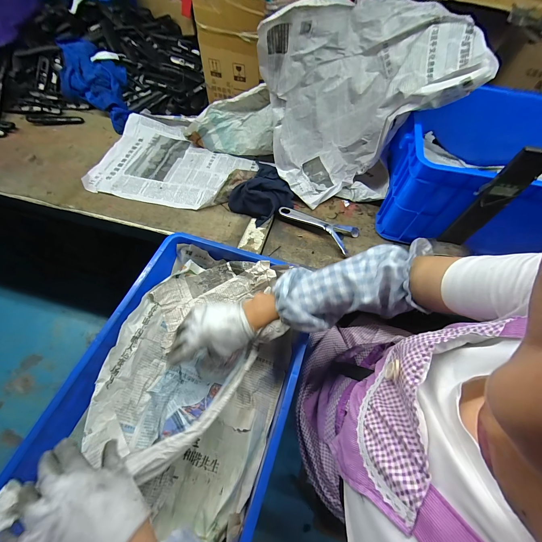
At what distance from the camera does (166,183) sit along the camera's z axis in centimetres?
67.0

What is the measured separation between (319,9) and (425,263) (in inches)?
18.57

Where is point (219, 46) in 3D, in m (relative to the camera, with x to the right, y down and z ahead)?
(-0.134, -0.585, 0.641)

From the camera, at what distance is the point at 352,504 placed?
0.222 meters

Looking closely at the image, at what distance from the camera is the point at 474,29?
484 millimetres

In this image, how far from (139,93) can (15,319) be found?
49.43 inches

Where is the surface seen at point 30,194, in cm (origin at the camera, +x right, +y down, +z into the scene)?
(-62.4, -19.7, 63.9)

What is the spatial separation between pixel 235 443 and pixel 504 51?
1.342 metres

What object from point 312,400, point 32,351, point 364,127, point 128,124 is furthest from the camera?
point 32,351

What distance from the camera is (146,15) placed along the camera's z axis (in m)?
0.917

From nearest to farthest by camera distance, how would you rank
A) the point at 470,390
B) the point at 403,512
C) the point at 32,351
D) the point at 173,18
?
the point at 403,512 → the point at 470,390 → the point at 173,18 → the point at 32,351

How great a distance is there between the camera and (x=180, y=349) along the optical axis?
0.390 meters

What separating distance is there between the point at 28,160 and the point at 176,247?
59.2 centimetres

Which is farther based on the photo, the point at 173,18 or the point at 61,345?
the point at 61,345

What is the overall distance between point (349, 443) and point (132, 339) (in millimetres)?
390

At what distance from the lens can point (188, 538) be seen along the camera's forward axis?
250 mm

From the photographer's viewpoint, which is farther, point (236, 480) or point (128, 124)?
point (128, 124)

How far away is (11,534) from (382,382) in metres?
0.417

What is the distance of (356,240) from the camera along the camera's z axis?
59.0 centimetres

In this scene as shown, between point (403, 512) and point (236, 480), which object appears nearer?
point (403, 512)

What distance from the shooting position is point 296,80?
1.682ft

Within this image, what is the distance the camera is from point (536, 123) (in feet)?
2.261

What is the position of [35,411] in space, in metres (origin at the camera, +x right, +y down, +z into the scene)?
(-0.977, 0.583, 1.022)
